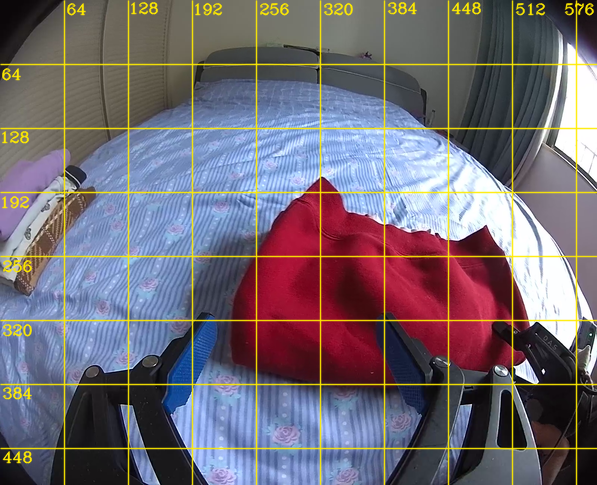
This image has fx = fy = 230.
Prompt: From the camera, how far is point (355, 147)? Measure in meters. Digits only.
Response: 0.510

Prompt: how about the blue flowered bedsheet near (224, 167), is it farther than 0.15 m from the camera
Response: Yes

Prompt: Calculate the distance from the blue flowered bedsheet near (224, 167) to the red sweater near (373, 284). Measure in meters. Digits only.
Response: 0.312

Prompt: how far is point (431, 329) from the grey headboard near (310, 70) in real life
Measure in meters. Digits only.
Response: 1.796

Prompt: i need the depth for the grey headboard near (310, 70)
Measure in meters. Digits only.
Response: 1.279

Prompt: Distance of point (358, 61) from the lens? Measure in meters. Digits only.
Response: 1.257

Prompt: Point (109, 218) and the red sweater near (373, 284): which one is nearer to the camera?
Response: red sweater near (373, 284)

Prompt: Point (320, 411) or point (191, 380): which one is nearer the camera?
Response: point (191, 380)

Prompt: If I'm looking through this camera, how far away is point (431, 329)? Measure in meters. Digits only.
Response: 0.157

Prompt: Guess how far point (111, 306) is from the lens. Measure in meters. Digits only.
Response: 0.180

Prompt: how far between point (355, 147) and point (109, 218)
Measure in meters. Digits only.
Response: 0.544

